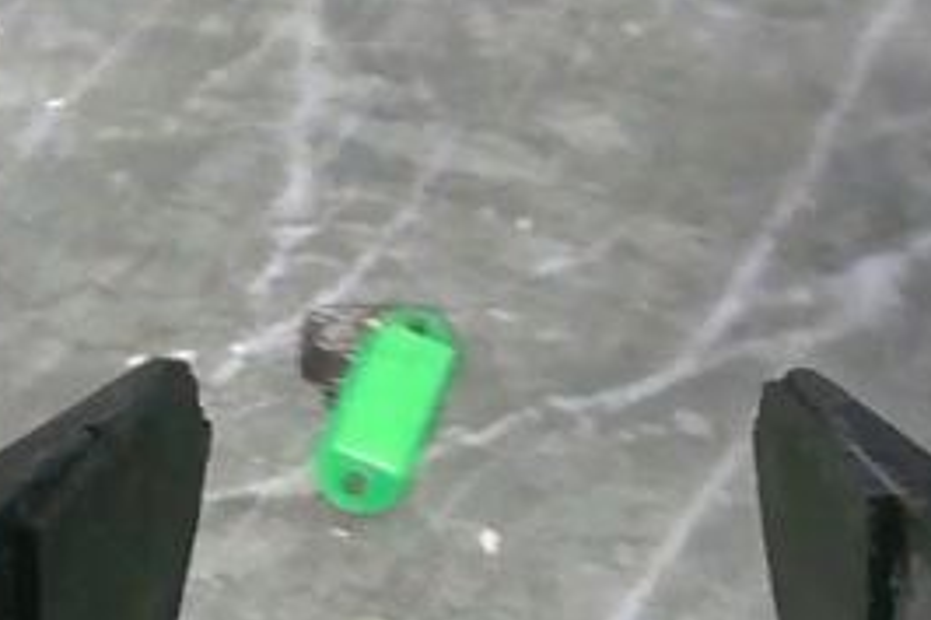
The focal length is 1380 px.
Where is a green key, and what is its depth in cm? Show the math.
Location: (404, 369)
Edges: (347, 510), (426, 312)
Apparent size = √((426 - 347)² + (510 - 312)²) = 213 px
Real size ≈ 4.9 cm
Distance = focal length × real size / apparent size = 1380 × 4.9 / 213 = 31.7 cm
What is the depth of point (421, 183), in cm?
33.6
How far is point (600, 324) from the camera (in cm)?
32.7
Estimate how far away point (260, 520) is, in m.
0.316
